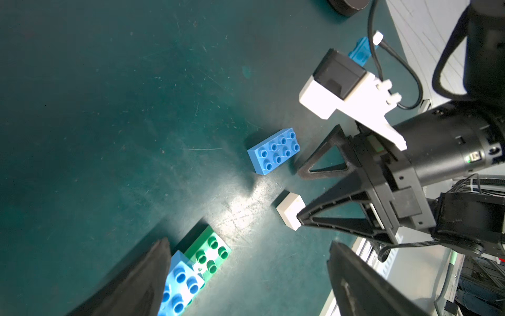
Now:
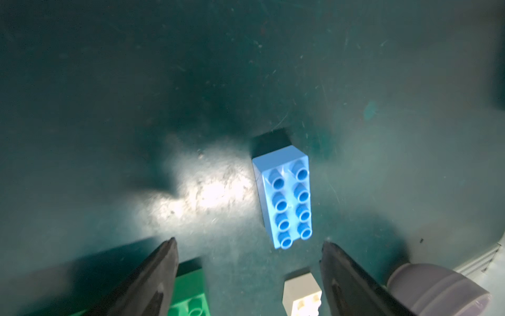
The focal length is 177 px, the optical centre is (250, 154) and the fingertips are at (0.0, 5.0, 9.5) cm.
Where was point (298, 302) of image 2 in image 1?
[287, 210]
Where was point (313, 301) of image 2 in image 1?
[296, 203]
